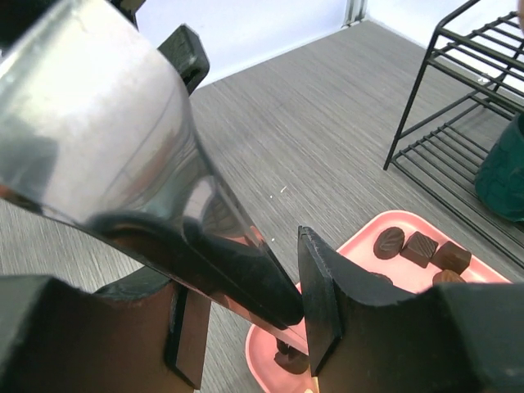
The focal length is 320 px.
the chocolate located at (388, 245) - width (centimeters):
2.3
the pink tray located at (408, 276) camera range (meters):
0.299
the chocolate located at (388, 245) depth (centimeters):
30.6
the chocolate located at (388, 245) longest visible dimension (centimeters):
3.7
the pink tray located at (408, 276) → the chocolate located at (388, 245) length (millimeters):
33
